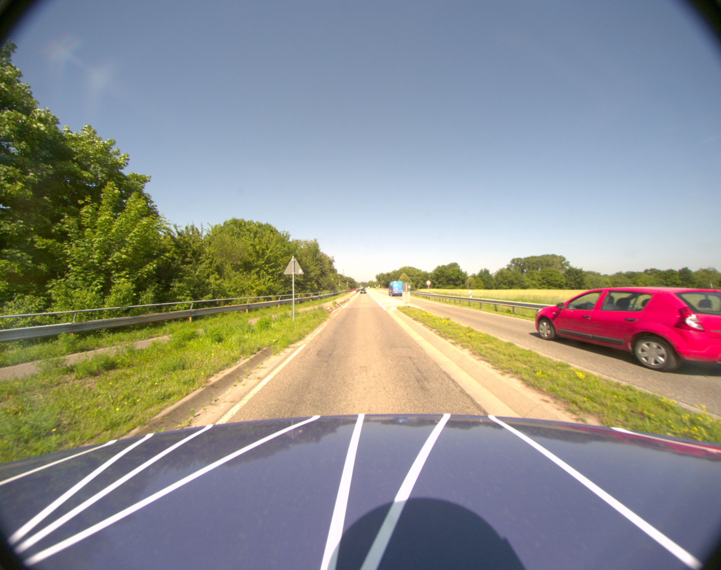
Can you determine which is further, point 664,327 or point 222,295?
point 222,295

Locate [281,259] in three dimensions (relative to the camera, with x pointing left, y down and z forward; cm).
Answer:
(851, -302, 2674)

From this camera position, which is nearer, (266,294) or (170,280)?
(170,280)

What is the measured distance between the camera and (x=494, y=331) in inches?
398

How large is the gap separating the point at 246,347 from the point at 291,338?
1.57 m

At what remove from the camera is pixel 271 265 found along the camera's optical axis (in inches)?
890

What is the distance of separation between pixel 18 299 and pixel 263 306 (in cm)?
999

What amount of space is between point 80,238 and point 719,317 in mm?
18896

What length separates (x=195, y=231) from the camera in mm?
19571

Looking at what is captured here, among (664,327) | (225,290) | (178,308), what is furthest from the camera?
(225,290)

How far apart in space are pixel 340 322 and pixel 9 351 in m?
10.4

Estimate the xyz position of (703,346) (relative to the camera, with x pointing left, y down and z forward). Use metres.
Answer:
(-5.14, 0.89, 3.82)

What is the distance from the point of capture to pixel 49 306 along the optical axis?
353 inches

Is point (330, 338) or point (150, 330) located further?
point (150, 330)

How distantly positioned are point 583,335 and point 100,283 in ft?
50.5

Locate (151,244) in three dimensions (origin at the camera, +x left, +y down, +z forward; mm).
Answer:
(9517, -1950, 11458)

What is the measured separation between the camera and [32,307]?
7970 mm

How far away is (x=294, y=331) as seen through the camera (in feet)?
29.2

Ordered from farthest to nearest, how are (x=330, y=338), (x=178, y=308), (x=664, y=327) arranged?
(x=178, y=308), (x=330, y=338), (x=664, y=327)

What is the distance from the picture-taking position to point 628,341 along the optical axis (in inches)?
191

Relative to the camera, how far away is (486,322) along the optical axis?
13317 millimetres

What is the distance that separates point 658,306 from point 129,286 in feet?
52.2

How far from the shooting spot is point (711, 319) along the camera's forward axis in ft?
12.5
